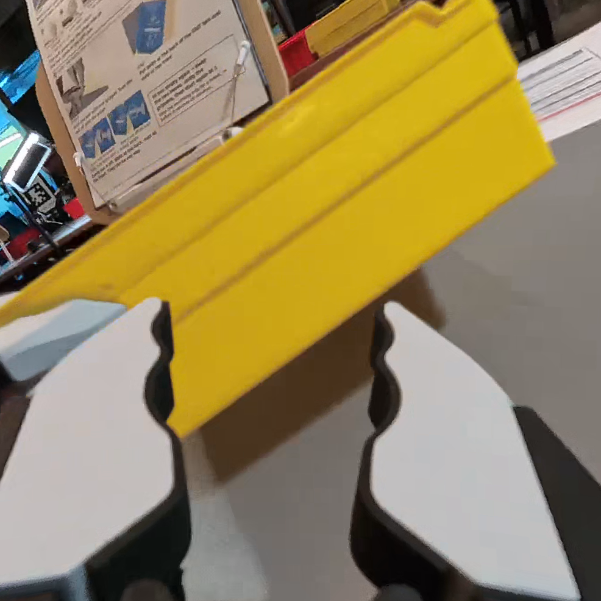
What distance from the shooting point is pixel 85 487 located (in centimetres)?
7.1

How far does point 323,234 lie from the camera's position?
0.24 m

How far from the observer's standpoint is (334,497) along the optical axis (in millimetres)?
251

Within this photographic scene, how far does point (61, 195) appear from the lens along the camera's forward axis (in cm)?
334.7

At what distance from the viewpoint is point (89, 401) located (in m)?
0.09

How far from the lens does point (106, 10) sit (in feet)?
1.95
